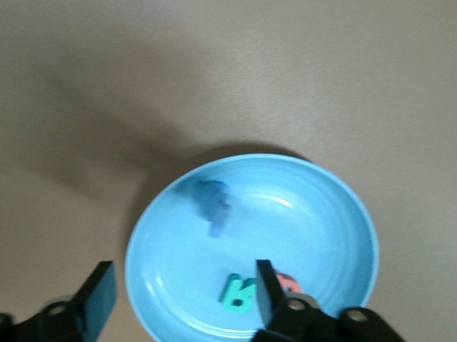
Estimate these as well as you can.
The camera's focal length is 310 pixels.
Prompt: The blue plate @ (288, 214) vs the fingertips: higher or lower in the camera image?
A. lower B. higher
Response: B.

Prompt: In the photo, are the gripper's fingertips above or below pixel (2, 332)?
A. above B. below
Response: A.

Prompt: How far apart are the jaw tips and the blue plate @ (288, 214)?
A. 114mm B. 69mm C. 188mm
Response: A.

